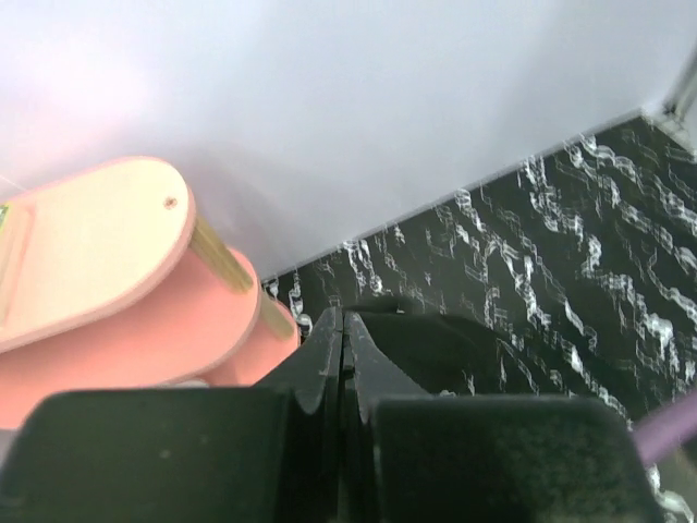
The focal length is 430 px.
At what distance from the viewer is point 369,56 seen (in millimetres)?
499

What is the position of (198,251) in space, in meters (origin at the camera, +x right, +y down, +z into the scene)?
(-0.156, -0.015, 0.436)

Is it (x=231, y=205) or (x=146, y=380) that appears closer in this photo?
(x=146, y=380)

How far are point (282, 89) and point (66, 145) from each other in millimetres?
239

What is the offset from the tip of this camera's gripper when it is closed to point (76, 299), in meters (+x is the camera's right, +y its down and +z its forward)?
(-0.229, 0.009, 0.206)

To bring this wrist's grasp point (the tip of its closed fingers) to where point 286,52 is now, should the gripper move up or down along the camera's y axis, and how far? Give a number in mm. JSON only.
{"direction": "up", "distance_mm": 250}

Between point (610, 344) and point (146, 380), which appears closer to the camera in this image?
point (146, 380)

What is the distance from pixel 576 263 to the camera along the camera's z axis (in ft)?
2.174

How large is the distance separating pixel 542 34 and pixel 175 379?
25.41 inches

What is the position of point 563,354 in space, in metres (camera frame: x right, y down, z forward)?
(0.303, 0.126, 0.598)

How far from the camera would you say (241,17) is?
415 mm

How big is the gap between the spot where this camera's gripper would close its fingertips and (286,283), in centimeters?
61.6

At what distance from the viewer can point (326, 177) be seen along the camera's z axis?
24.65 inches

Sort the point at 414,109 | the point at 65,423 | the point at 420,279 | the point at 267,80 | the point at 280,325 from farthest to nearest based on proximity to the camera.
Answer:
the point at 420,279
the point at 280,325
the point at 414,109
the point at 267,80
the point at 65,423

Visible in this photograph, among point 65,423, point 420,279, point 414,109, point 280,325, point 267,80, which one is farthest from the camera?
point 420,279

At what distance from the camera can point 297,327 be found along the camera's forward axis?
0.690 meters

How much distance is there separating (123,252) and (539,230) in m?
0.616

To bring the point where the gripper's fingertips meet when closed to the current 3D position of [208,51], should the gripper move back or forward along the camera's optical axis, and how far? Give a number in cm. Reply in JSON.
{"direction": "forward", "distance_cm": 27.9}

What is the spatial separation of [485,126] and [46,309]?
0.620 m

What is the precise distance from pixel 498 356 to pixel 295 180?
389mm

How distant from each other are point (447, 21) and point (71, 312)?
0.501 metres

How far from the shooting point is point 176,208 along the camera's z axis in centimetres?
38.7

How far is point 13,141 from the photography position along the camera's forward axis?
0.423 m

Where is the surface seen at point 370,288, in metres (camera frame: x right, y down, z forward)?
(0.035, 0.038, 0.717)

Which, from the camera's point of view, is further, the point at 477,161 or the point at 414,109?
the point at 477,161

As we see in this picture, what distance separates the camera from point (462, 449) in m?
0.031

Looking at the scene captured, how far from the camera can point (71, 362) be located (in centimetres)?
52.5
